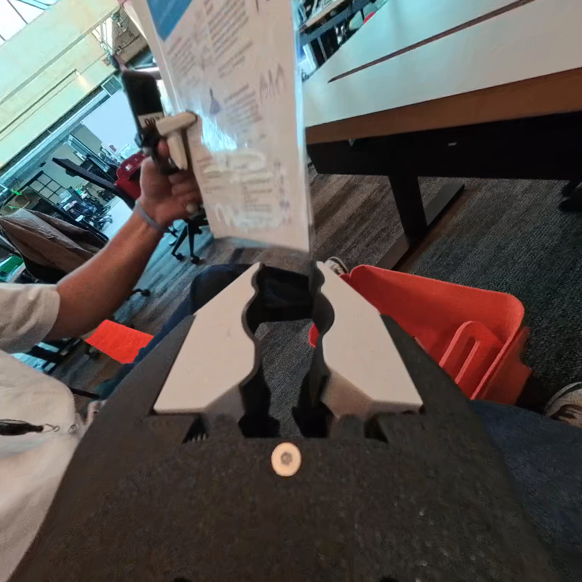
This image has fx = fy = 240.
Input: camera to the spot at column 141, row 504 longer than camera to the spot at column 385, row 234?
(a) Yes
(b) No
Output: b
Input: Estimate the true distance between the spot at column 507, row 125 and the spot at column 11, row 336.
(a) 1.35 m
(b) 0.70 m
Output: b
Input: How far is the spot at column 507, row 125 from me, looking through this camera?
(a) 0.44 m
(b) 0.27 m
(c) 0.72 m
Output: b
